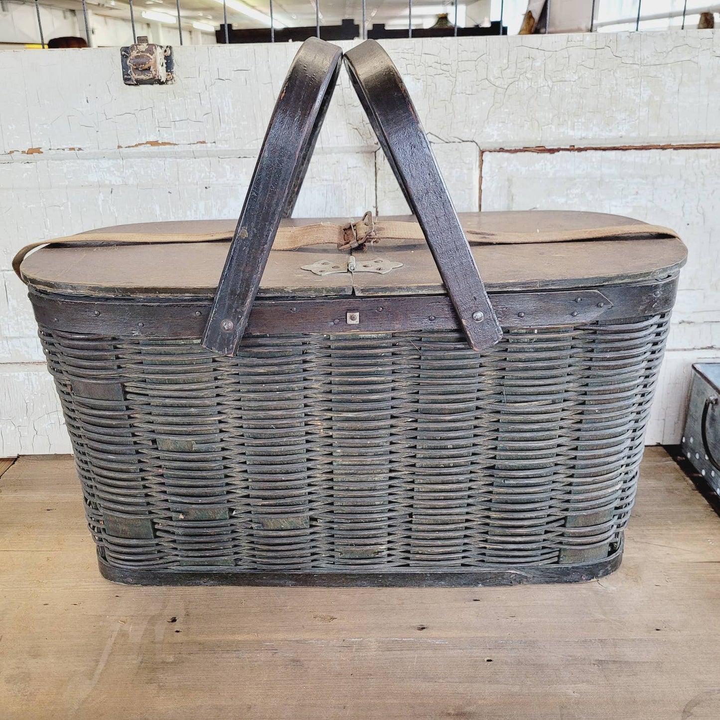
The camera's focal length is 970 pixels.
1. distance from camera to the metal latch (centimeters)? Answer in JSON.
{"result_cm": 71.0}
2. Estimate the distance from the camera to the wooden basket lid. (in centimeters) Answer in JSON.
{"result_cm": 78.5}
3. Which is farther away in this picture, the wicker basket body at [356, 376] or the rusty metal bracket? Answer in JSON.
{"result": "rusty metal bracket"}
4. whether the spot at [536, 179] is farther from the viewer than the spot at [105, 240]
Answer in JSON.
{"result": true}
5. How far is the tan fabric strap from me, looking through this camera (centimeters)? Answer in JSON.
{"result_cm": 79.9}
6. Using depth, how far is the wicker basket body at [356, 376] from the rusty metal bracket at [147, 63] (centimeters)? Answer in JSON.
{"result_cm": 41.1}
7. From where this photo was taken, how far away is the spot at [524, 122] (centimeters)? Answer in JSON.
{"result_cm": 95.4}
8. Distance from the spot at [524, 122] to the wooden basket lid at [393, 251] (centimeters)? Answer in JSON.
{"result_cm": 26.0}
